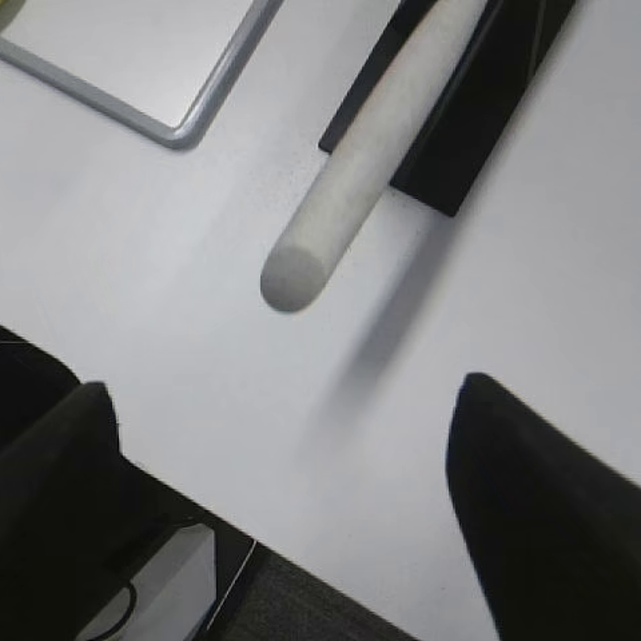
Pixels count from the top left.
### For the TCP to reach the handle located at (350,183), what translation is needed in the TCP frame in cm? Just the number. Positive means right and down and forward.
2.0, -2.6, 7.9

